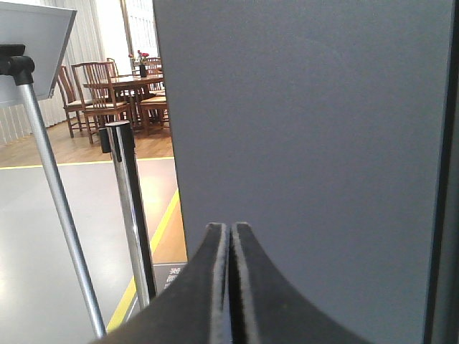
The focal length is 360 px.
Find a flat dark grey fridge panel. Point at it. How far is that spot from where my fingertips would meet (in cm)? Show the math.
Where the fingertips would meet: pixel (228, 247), depth ≈ 12.0 cm
Flat dark grey fridge panel: pixel (308, 108), depth ≈ 47.5 cm
Ahead = object depth - fingertip depth = 47.5 - 12.0 = 35.5 cm
Right of the fingertips ≈ 10.7 cm
Down from the fingertips ≈ -9.7 cm
Total distance = √(ahead² + right² + down²) = √(35.5² + 10.7² + (-9.7)²) = 38.3 cm
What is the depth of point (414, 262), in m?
0.530
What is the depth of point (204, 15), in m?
0.464
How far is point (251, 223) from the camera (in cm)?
52.9
